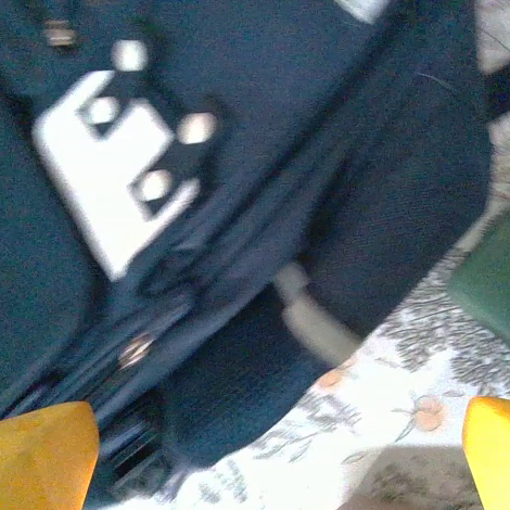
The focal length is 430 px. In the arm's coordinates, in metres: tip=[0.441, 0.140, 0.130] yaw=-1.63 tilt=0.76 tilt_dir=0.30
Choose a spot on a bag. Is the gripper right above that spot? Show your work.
Bag: pixel (187, 195)
Where the gripper would land: (355, 395)
Offset right in the image ~ -0.059 m
Offset up in the image ~ 0.086 m
Image right, in the arm's axes = (cos(yaw), sin(yaw)) = (cos(-1.63), sin(-1.63)) = (-0.059, -0.998)
Image up, in the arm's axes = (-sin(yaw), cos(yaw)) = (0.998, -0.059)
Move = offset right * image right + offset up * image up = -0.059 * (-0.059, -0.998) + 0.086 * (0.998, -0.059) = (0.089, 0.054) m
Goal = tip + move = (0.441, 0.140) + (0.089, 0.054) = (0.530, 0.194) m
Distance to move = sqrt(0.089**2 + 0.054**2) = 0.104 m
Lined up (within 0.02 m)? 0.104 >= 0.02, so no
